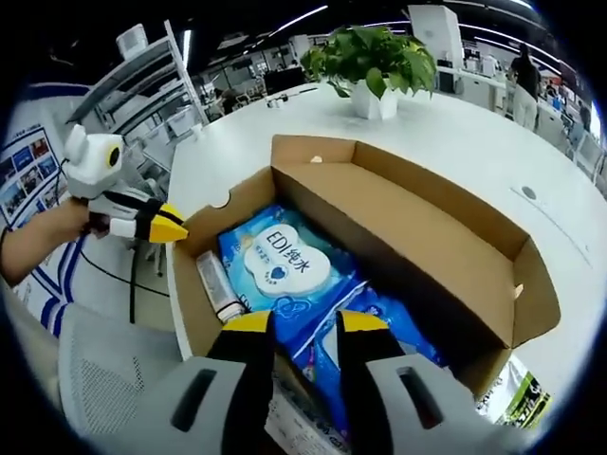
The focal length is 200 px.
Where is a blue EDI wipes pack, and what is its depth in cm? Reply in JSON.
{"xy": [283, 269], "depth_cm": 19.2}
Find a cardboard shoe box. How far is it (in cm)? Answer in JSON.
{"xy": [462, 251], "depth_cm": 13.6}
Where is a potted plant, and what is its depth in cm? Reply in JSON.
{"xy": [367, 62], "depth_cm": 34.0}
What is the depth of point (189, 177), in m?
0.56
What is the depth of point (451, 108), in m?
0.49
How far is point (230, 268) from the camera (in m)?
0.22
